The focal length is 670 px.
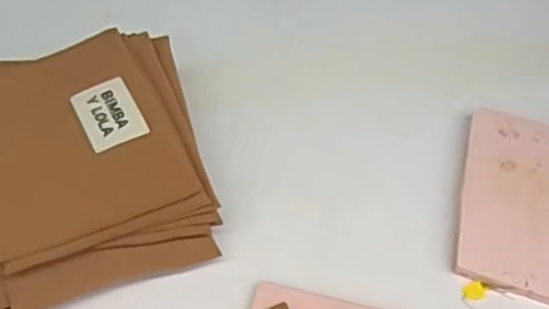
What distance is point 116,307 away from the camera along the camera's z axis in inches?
16.84

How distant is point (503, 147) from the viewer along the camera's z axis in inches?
22.27

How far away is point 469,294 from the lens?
470 mm

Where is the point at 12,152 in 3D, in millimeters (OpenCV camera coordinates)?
(-178, -1, 449)

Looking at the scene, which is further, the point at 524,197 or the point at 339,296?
the point at 524,197

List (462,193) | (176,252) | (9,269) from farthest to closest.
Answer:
(462,193) > (176,252) > (9,269)

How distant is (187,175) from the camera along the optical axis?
1.519 feet

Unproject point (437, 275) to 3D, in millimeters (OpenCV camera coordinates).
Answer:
(113, 85, 474)

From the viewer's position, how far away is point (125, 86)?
1.623ft

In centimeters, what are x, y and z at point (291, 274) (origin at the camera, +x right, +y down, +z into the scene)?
(1.1, 8.3, 46.2)

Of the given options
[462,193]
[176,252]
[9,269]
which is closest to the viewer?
[9,269]

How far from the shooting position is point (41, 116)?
47.4 cm

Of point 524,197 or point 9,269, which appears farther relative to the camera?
point 524,197

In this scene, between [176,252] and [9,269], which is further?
[176,252]

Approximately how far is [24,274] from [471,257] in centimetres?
30.4

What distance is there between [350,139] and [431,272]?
0.126 m

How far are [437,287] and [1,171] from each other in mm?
306

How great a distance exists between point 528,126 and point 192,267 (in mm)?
322

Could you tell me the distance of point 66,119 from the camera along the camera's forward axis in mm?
474

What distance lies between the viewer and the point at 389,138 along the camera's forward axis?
1.805 feet

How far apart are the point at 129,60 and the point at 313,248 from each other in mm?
201

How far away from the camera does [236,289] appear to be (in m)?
0.445

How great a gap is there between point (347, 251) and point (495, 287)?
0.343 ft
